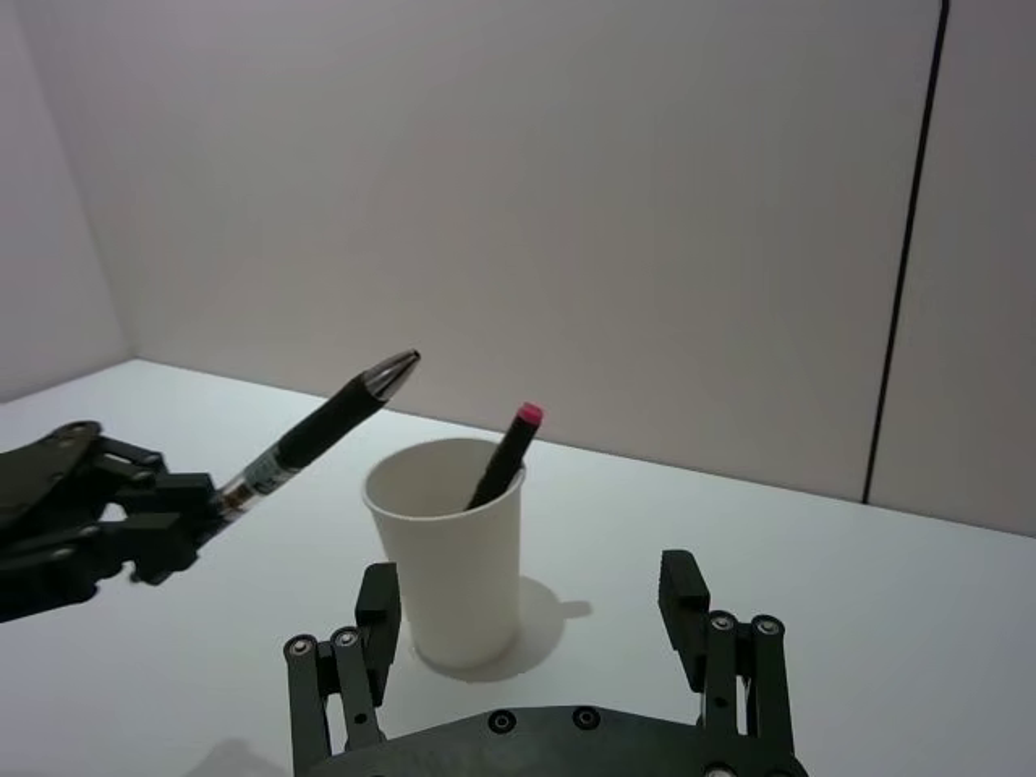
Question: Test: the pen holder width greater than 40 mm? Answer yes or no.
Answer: Yes

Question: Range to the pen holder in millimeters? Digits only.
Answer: 321

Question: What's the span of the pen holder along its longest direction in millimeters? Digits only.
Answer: 130

